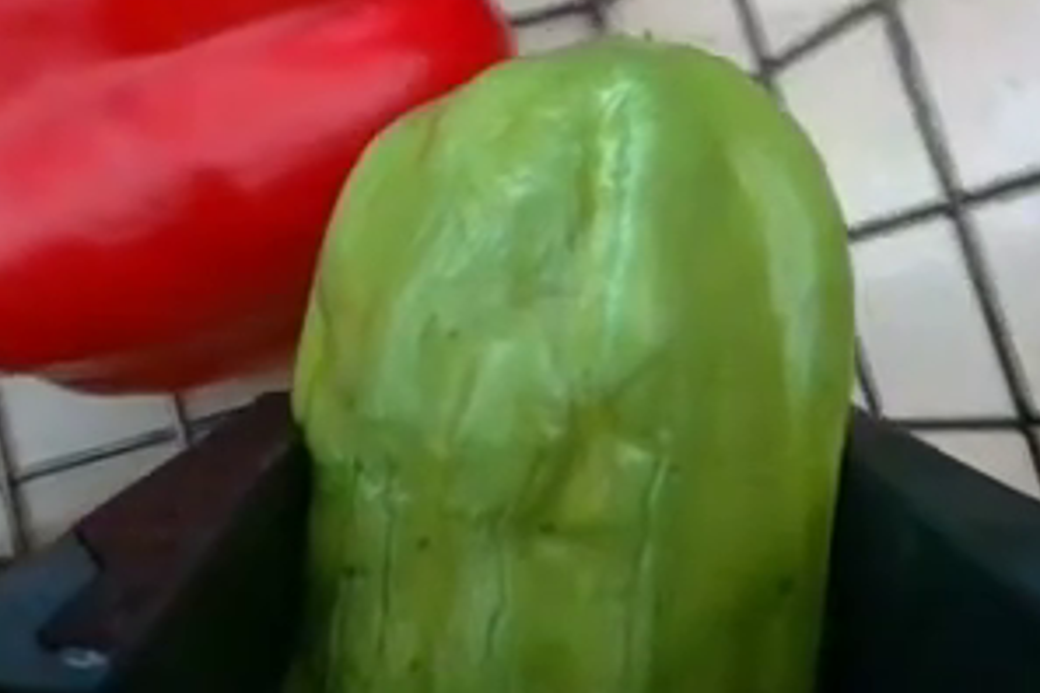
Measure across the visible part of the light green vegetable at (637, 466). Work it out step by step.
True span ~ 4.2 cm
Opposite edges: (309, 443), (836, 481)
Span in the image = sqrt((836 - 309)**2 + (481 - 443)**2) = 528 px
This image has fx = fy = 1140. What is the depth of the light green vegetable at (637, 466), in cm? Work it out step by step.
Distance from the camera = focal length * true span / span in the image = 1140 * 4.2 / 528 = 9.1 cm
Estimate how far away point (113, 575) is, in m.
0.068
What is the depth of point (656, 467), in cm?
8.2
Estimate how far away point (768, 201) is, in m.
0.088
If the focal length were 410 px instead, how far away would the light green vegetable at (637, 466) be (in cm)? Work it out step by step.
Distance from the camera = focal length * true span / span in the image = 410 * 4.2 / 528 = 3.3 cm
